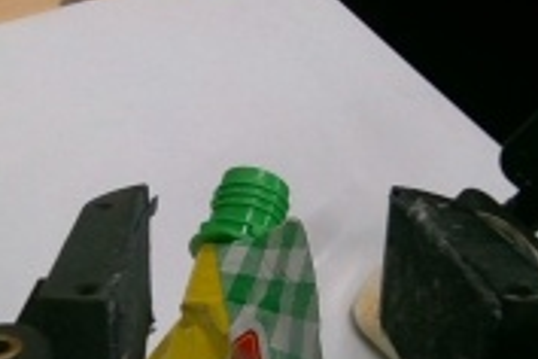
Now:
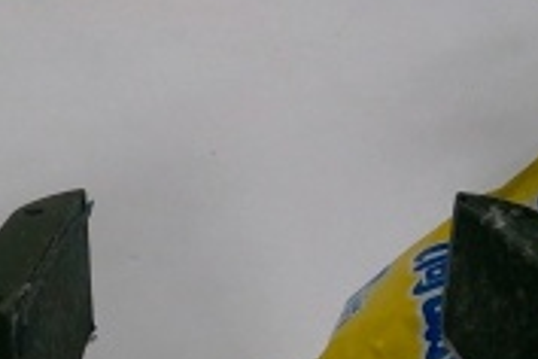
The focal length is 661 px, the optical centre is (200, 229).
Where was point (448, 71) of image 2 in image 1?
[251, 125]
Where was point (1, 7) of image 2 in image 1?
out of view
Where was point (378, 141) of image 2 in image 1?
[170, 217]
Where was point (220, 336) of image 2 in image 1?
out of view
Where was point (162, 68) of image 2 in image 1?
out of view
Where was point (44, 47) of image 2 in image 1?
out of view
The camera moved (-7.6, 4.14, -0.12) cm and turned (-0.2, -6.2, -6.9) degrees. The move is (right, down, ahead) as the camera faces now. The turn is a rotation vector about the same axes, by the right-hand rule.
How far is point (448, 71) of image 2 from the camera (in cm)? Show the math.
Same point in image 1: (251, 125)
Lens distortion: small
Without the rotation = (251, 125) rotated by (0.2, 6.2, 6.9) degrees = (336, 132)
Parallax in x = 336 − 448 = -112 px
Pixels from centre = 336 − 200 = 136 px
Depth = (focal length × move right − pixels from centre × move ahead) ÷ parallax = (661 × (-7.6) − 136 × (-0.12)) ÷ (-112) = (-5023.6 − (-16.32)) ÷ (-112) = -5007.28 ÷ (-112) = 44.7 cm
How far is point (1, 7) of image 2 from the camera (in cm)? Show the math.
Same point in image 1: out of view, so can't triangulate
Depth by eye ≈ 30.8 cm
